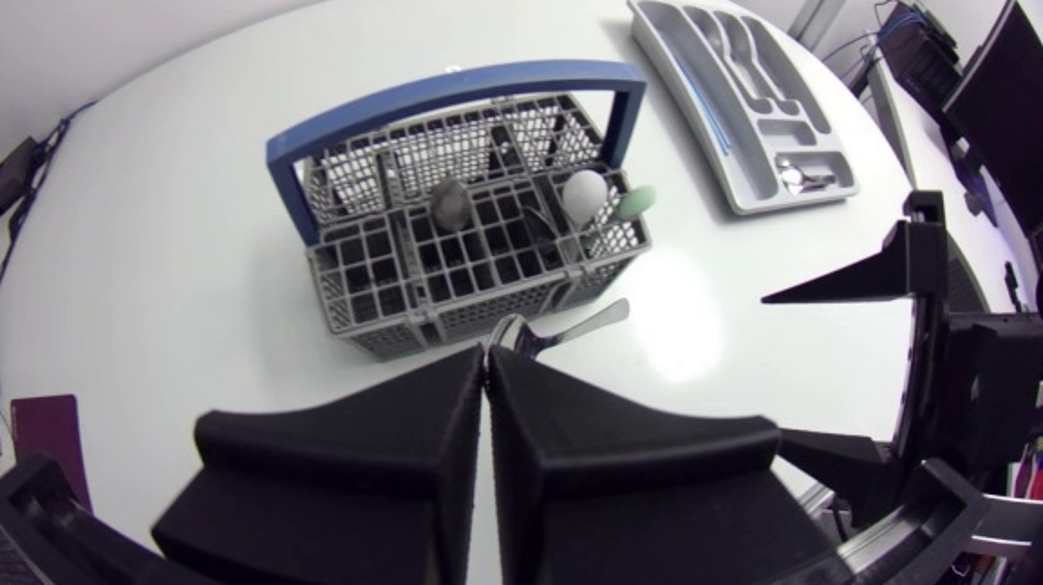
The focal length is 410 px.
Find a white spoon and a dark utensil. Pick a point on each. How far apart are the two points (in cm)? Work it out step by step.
White spoon: pixel (586, 192), depth ≈ 24.5 cm
Dark utensil: pixel (452, 204), depth ≈ 25.1 cm
Difference across the image ≈ 8.2 cm
Depth difference = 25.1 - 24.5 = 0.6 cm
Distance = √(difference across the image² + depth difference²) = √(8.2² + 0.6²) = 8.2 cm
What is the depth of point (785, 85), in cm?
51.1
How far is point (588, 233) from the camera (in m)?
0.264
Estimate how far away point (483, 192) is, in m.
0.272
